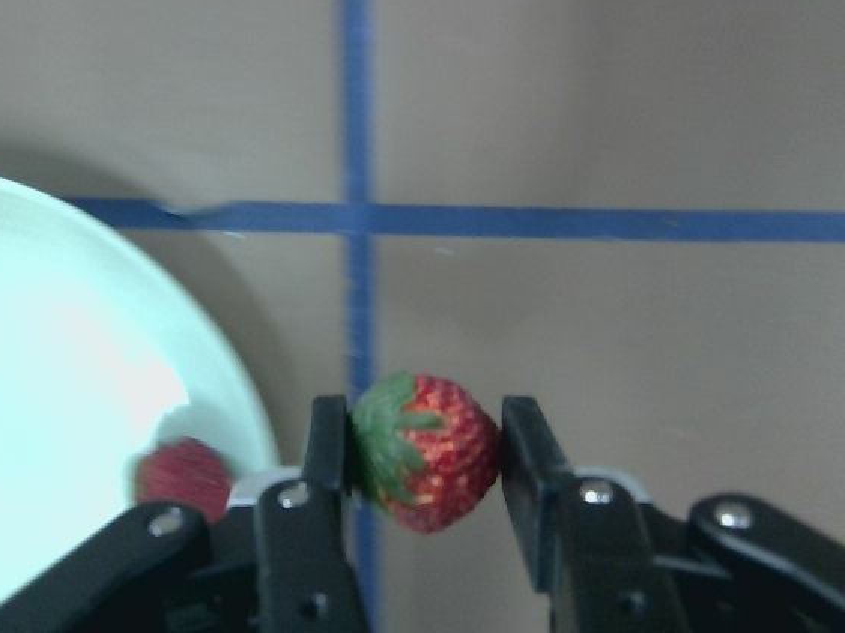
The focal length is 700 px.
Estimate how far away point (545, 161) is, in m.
0.22
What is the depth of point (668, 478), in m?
0.24
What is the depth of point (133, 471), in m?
0.22
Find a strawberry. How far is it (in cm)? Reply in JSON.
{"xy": [426, 438], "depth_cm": 13.9}
